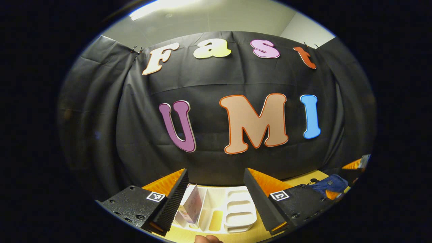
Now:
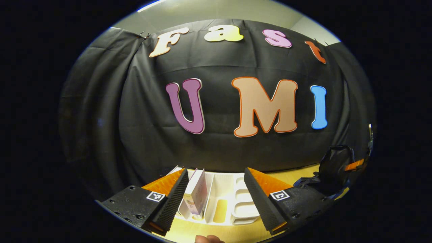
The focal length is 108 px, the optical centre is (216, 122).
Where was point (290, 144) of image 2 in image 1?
[282, 156]
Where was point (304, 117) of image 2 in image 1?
[295, 128]
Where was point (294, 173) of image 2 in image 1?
[290, 181]
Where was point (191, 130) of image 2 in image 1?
[184, 148]
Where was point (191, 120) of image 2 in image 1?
[184, 139]
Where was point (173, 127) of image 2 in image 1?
[168, 145]
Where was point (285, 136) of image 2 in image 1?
[276, 149]
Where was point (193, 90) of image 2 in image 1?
[183, 112]
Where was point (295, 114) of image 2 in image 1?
[285, 127]
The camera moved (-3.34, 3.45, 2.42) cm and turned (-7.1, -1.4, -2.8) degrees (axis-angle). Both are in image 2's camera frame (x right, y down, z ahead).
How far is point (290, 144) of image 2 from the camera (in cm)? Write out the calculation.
Same point in image 1: (282, 156)
Lens distortion: too large to triangulate
Estimated depth ≈ 47.1 cm
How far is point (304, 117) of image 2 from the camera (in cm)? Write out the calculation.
Same point in image 1: (295, 128)
Lens distortion: too large to triangulate
Estimated depth ≈ 42.8 cm
